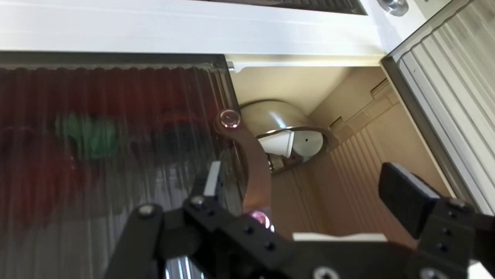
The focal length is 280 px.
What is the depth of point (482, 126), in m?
0.26
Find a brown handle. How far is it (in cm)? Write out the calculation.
Location: (231, 128)
Edges: (230, 109), (264, 212)
Size in pixels = sqrt((264 - 230)**2 + (212 - 109)**2) = 108 px
Real size ~ 8.4 cm
Depth = focal length * real size / size in pixels = 280 * 8.4 / 108 = 21.8 cm
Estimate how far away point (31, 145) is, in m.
0.18
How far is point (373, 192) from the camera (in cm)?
40.5
